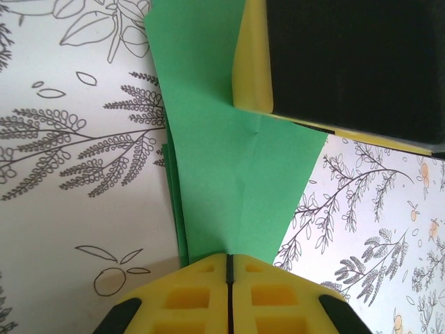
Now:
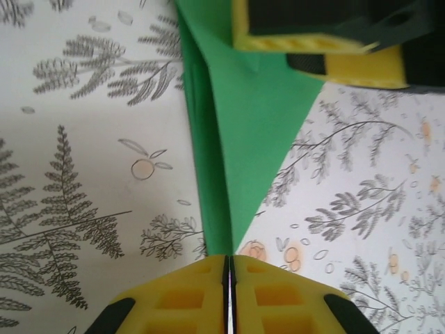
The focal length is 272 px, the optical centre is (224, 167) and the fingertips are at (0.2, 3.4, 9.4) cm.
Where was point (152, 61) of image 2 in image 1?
[123, 133]
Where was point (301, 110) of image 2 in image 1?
[305, 170]
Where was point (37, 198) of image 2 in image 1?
out of view
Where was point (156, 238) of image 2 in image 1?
out of view
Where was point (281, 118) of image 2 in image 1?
[282, 184]
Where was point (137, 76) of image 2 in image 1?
[102, 156]
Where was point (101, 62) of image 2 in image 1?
[50, 144]
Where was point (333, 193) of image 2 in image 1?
[338, 260]
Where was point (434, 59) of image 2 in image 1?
out of view
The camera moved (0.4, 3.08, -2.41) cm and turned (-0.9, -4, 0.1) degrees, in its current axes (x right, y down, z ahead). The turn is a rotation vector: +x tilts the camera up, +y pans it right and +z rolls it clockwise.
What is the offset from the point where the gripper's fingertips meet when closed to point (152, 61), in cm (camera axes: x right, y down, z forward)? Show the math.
Match in image 1: (123, 133)
Lens distortion: small
Without the rotation = (123, 133) rotated by (0.9, 4, -0.1) degrees = (144, 130)
Parallax in y = 130 - 61 = 69 px
Pixels from centre = 130 - 167 = -37 px
Depth = (focal length * move down - pixels from centre * move ahead) / parallax = (272 * 3.08 - (-37) * (-2.41)) / 69 = (837.76 - 89.17) / 69 = 748.59 / 69 = 10.8 cm
Right of the camera = (x - centre x) * depth / focal length = (152 - 224) * 10.8 / 272 = -2.9 cm
Down from the camera = (y - centre y) * depth / focal length = (61 - 167) * 10.8 / 272 = -4.2 cm
From the fingertips = (right, down, depth) - fingertips = (-2.9, -4.2, 10.8) - (0.2, 3.4, 9.4) = (-3.1, -7.6, 1.4) cm
Between the fingers? no
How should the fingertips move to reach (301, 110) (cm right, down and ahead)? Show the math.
Match in image 1: (305, 170)
Lens distortion: small
Without the rotation = (305, 170) rotated by (0.9, 4, -0.1) degrees = (326, 166)
Parallax in y = 166 - 110 = 56 px
Pixels from centre = 166 - 167 = -1 px
Depth = (focal length * move down - pixels from centre * move ahead) / parallax = (272 * 3.08 - (-1) * (-2.41)) / 56 = (837.76 - 2.41) / 56 = 835.35 / 56 = 14.9 cm
Right of the camera = (x - centre x) * depth / focal length = (301 - 224) * 14.9 / 272 = 4.2 cm
Down from the camera = (y - centre y) * depth / focal length = (110 - 167) * 14.9 / 272 = -3.1 cm
From the fingertips = (right, down, depth) - fingertips = (4.2, -3.1, 14.9) - (0.2, 3.4, 9.4) = (4.0, -6.5, 5.5) cm
Between the fingers? no
